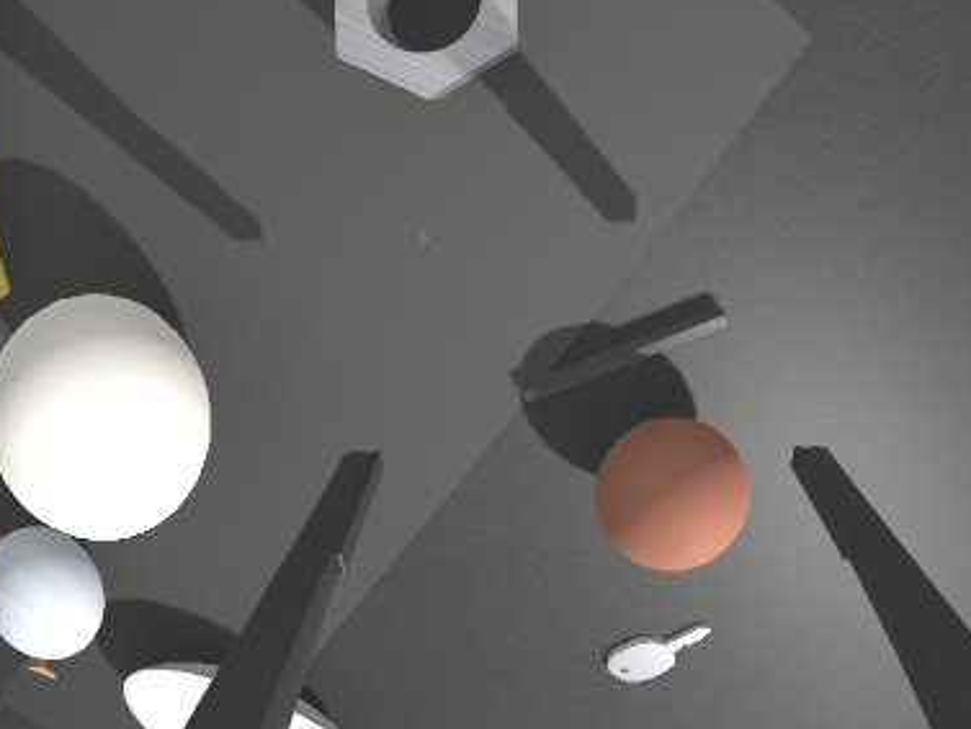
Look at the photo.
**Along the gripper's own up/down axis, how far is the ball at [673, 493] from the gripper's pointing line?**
19 mm down

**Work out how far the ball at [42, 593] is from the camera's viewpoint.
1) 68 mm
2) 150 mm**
2

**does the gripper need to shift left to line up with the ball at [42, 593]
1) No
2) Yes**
2

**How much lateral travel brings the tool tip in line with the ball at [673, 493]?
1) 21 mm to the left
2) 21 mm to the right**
2

